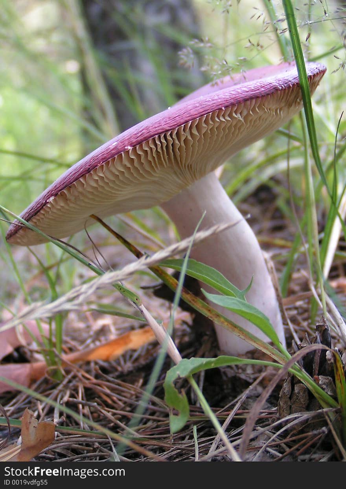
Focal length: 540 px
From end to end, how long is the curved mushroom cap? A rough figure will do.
Estimated 96 millimetres.

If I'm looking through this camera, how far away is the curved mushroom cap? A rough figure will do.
It's 147 millimetres away.

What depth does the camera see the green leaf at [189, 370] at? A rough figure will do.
Approximately 121 millimetres.

